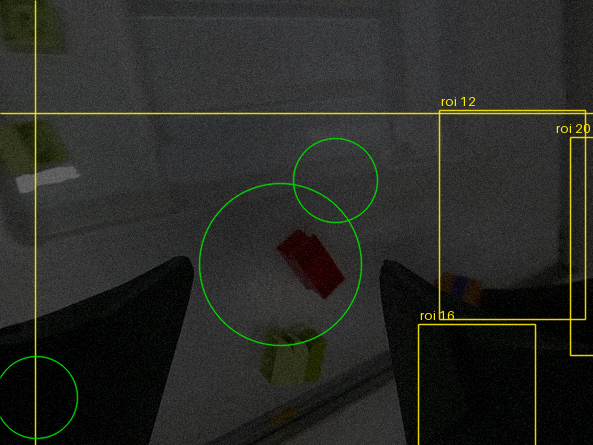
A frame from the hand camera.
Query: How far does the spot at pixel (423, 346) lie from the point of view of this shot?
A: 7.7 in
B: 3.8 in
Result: B
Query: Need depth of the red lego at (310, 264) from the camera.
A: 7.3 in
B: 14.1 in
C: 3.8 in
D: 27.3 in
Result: B
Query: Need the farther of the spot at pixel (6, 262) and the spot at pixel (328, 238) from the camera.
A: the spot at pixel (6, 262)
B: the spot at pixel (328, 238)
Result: B
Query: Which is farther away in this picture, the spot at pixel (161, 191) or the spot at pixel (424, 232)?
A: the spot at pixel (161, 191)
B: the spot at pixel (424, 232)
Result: B
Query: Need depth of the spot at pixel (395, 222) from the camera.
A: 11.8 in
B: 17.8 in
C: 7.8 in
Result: B
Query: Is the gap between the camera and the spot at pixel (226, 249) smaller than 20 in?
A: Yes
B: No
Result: A
